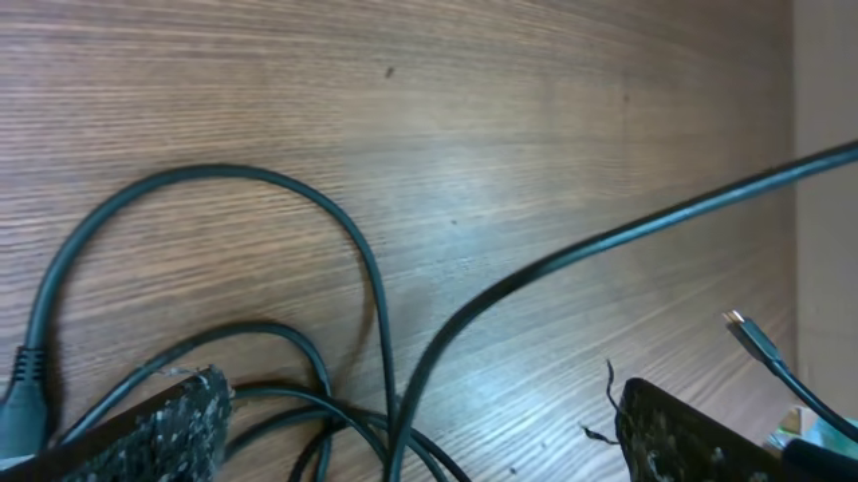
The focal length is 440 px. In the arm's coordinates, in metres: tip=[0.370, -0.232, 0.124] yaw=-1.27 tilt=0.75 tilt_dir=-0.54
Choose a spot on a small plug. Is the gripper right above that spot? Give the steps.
Small plug: at (24, 402)
Going straight down, the gripper lands at: (264, 313)
Gap right in the image ≈ -0.084 m
Gap up in the image ≈ -0.023 m
Image right, in the arm's axes = (cos(yaw), sin(yaw)) = (cos(-1.27), sin(-1.27)) = (0.296, -0.955)
Image up, in the arm's axes = (-sin(yaw), cos(yaw)) = (0.955, 0.296)
Move = gap right * image right + gap up * image up = -0.084 * (0.296, -0.955) + (-0.023) * (0.955, 0.296) = (-0.047, 0.073) m
Target = tip + move = (0.370, -0.232) + (-0.047, 0.073) = (0.323, -0.159) m
Distance to move = sqrt((-0.047)^2 + 0.073^2) = 0.087 m
Lined up (within 0.02 m)? 0.087 >= 0.02, so no
